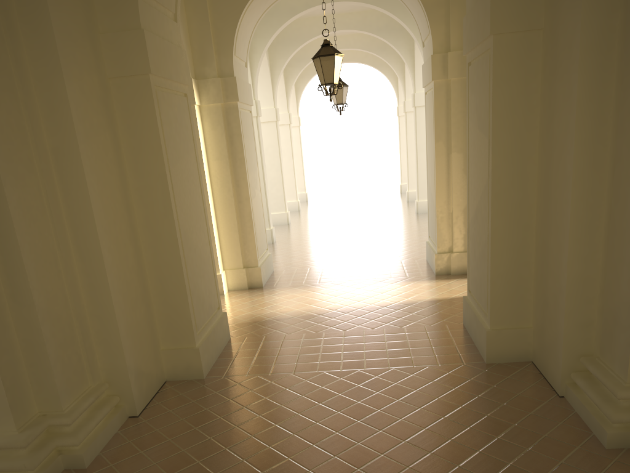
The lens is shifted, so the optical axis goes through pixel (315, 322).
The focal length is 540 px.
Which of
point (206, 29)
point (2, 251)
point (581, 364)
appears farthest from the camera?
point (206, 29)

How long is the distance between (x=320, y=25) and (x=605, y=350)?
16.2 meters

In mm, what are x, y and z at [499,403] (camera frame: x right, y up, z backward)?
(1902, -834, -5542)

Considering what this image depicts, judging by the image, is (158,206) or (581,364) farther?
(158,206)

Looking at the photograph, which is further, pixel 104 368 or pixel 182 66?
pixel 182 66

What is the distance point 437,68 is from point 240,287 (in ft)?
18.1

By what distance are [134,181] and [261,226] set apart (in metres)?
5.58

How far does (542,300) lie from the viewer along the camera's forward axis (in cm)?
590

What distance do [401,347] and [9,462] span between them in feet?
15.4

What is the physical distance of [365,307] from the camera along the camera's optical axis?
916cm

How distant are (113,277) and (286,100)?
18.4 metres

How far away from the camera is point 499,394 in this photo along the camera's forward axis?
5733 mm

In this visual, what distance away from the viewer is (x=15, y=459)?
15.7 ft

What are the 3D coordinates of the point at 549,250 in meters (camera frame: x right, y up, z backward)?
(2.43, 0.75, -5.58)

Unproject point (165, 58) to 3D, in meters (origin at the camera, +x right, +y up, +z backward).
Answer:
(-1.73, 3.04, -6.21)

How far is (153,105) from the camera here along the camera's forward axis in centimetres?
589

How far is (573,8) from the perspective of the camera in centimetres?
462

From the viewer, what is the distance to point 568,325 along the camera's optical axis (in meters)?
5.31

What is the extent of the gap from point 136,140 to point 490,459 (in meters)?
4.95

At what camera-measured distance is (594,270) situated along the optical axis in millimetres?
5120

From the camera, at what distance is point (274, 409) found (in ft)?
19.3

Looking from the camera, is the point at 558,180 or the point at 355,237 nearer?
the point at 558,180

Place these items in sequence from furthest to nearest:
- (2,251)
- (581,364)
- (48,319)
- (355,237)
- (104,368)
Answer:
(355,237)
(104,368)
(581,364)
(48,319)
(2,251)
